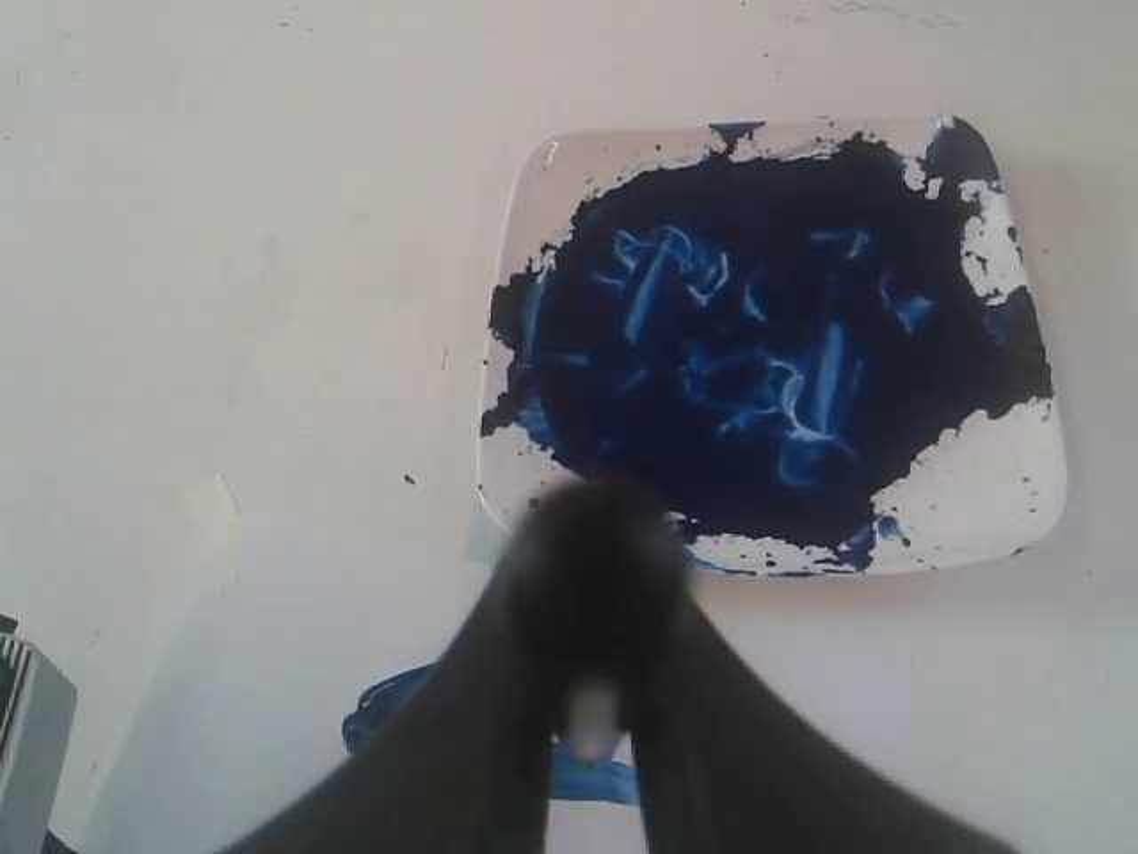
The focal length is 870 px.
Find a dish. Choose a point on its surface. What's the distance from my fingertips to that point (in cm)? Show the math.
Where the fingertips would meet: pixel (578, 634), depth ≈ 12.0 cm
Dish: pixel (1023, 507), depth ≈ 34.0 cm
Forward = object depth - fingertip depth = 34.0 - 12.0 = 22.0 cm
Right of the fingertips ≈ 17.4 cm
Down from the fingertips ≈ 1.2 cm
Straight-line distance = sqrt(forward^2 + right^2 + down^2) = sqrt(22.0^2 + 17.4^2 + 1.2^2) = 28.1 cm
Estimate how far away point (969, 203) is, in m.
0.422
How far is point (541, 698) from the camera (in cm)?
10.1
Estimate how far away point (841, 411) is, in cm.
38.7
